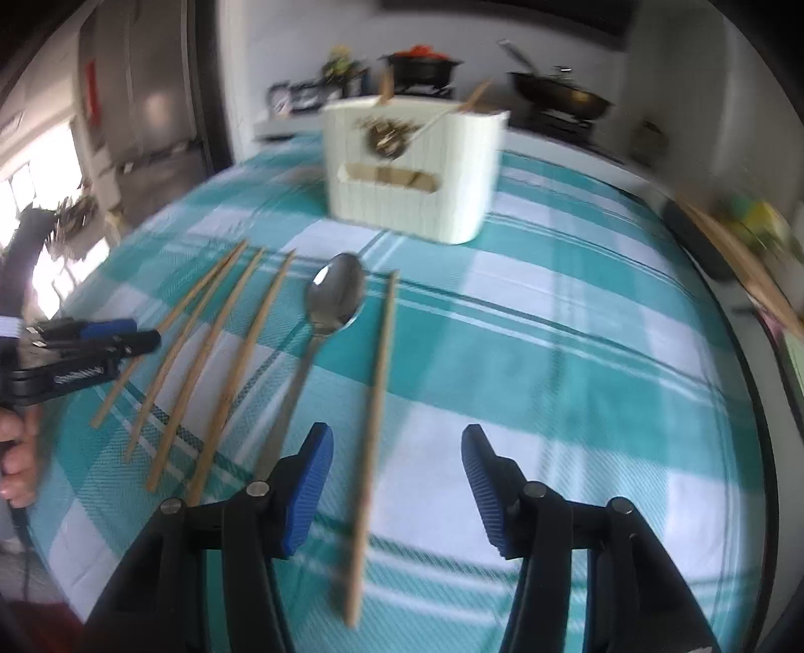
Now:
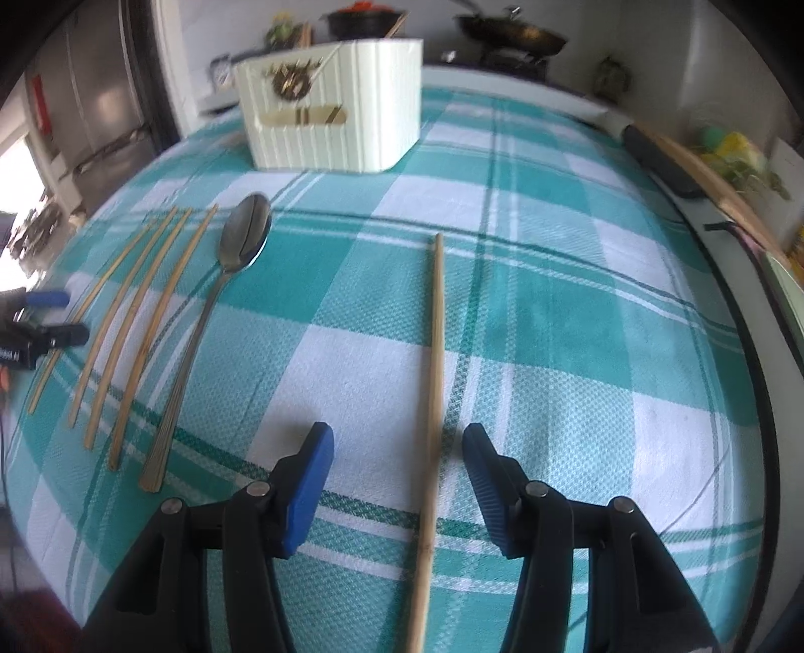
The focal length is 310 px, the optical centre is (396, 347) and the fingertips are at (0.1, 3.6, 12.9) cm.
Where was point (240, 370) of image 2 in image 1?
[345, 437]
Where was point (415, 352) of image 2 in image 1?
[508, 434]
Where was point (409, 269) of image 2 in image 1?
[497, 354]
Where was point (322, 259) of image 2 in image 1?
[417, 334]
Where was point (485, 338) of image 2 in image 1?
[563, 424]
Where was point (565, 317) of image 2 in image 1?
[621, 404]
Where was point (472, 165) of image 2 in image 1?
[540, 245]
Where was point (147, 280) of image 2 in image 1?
[222, 319]
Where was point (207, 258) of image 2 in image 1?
[293, 310]
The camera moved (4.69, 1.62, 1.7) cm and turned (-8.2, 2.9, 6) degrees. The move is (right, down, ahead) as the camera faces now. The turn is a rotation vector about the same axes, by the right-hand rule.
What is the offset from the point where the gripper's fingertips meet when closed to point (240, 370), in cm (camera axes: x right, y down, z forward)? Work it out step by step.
Match in image 1: (345, 437)
Lens distortion: too large to triangulate
Depth by eye ≈ 13.8 cm
Right of the camera ≈ -7.6 cm
Down from the camera ≈ 1.1 cm
Offset = (right, down, depth) - fingertips = (-7.6, 1.1, 13.8) - (0.1, 3.6, 12.9) = (-7.7, -2.5, 0.9) cm
Is that point where the fingertips would close? no
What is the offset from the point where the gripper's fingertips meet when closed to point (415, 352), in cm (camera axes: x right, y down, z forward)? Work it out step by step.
Match in image 1: (508, 434)
Lens distortion: too large to triangulate
Depth by eye ≈ 14.4 cm
Right of the camera = (x - centre x) * depth / focal length = (415 - 396) * 14.4 / 310 = 0.9 cm
Down from the camera = (y - centre y) * depth / focal length = (352 - 347) * 14.4 / 310 = 0.2 cm
Offset = (right, down, depth) - fingertips = (0.9, 0.2, 14.4) - (0.1, 3.6, 12.9) = (0.8, -3.4, 1.5) cm
Is that point where the fingertips would close? no
